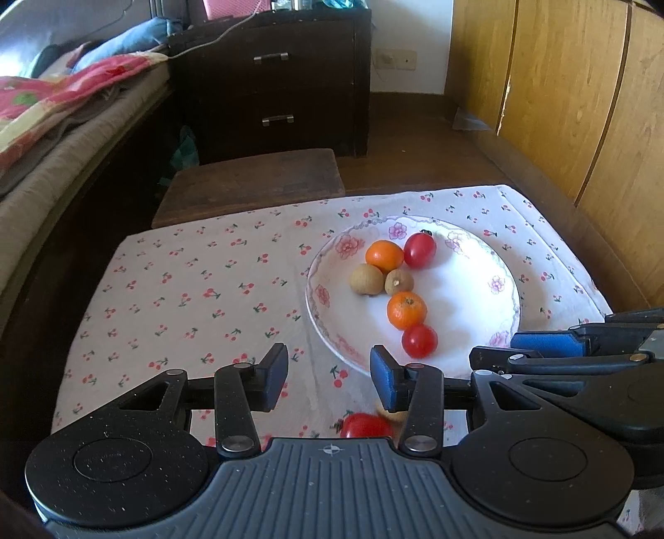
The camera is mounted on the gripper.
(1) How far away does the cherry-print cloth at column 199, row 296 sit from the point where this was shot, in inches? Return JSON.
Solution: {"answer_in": 11.6}
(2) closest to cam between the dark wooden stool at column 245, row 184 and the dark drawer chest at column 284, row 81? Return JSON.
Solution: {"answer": "dark wooden stool"}
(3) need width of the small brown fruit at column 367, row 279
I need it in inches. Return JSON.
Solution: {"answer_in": 1.2}
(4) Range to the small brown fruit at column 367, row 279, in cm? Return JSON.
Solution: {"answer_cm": 26.9}
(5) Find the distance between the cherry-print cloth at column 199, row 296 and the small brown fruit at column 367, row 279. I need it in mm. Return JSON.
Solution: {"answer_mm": 168}
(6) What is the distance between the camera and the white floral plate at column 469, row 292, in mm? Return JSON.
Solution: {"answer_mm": 273}
